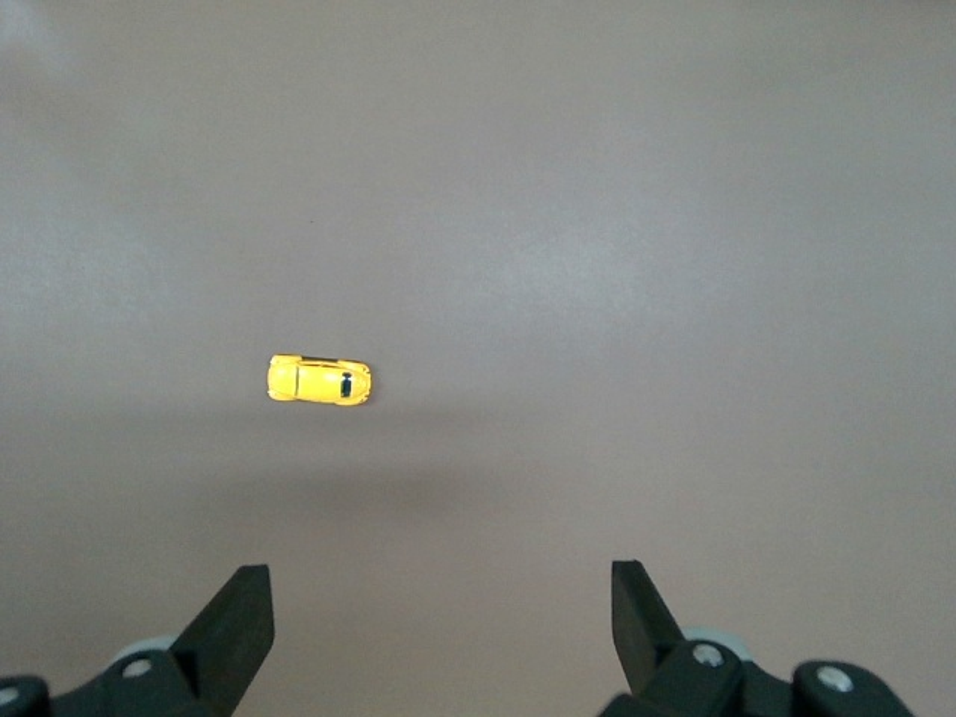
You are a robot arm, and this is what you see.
Input: Compute the real length of the yellow beetle car near (336,381).
Output: 10.3 centimetres
Input: What's the yellow beetle car near (336,381)'s width?
Output: 4.2 centimetres
Input: Estimate the camera's range to the yellow beetle car near (336,381).
Output: 57.6 centimetres
